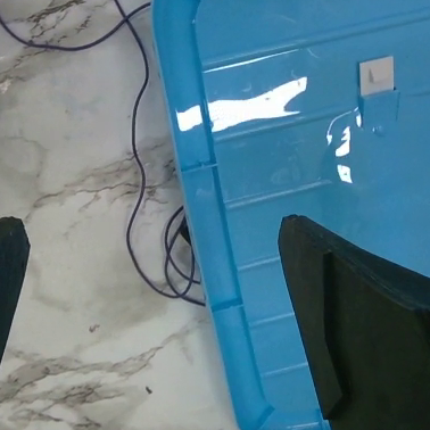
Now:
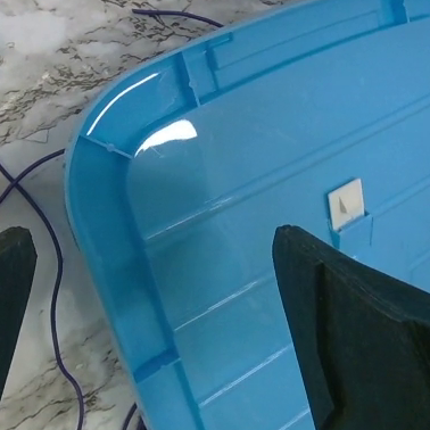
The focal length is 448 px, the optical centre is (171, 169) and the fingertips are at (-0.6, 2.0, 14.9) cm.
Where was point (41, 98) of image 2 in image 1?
out of view
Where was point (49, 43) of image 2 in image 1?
out of view
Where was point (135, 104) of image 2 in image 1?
out of view
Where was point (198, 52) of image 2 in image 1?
out of view
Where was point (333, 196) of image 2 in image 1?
[364, 66]
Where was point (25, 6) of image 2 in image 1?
out of view
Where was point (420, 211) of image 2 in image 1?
out of view
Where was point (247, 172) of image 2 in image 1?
[291, 30]
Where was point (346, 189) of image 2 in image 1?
[377, 63]
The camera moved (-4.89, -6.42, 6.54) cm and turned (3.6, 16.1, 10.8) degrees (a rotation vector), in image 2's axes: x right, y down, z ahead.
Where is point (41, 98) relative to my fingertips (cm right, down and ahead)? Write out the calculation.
Match in image 1: out of view, so can't triangulate
Depth by eye ≈ 18.7 cm
Right of the camera = (x − centre x) × depth / focal length = (41 − 171) × 18.7 / 448 = -5.4 cm
Down from the camera = (y − centre y) × depth / focal length = (98 − 169) × 18.7 / 448 = -3.0 cm
Offset = (right, down, depth) − fingertips = (-5.4, -3.0, 18.7) − (-0.6, 2.0, 14.9) = (-4.8, -5.0, 3.8) cm
Between the fingers? no
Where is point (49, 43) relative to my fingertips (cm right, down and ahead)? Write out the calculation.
Match in image 1: out of view, so can't triangulate
Depth by eye ≈ 18.7 cm
Right of the camera = (x − centre x) × depth / focal length = (49 − 171) × 18.7 / 448 = -5.1 cm
Down from the camera = (y − centre y) × depth / focal length = (43 − 169) × 18.7 / 448 = -5.3 cm
Offset = (right, down, depth) − fingertips = (-5.1, -5.3, 18.7) − (-0.6, 2.0, 14.9) = (-4.5, -7.3, 3.8) cm
Between the fingers? no
